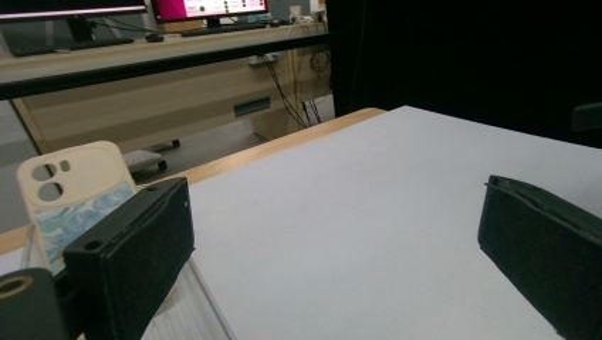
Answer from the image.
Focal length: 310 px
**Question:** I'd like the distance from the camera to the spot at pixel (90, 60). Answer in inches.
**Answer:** Somewhere near 45.1 in.

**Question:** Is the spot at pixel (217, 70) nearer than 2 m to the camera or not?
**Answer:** Yep

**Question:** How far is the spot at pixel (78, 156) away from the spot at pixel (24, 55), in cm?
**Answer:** Roughly 129.4 cm.

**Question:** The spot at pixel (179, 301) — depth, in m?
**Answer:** 0.265 m.

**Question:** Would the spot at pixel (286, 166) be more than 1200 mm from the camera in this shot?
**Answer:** Nope

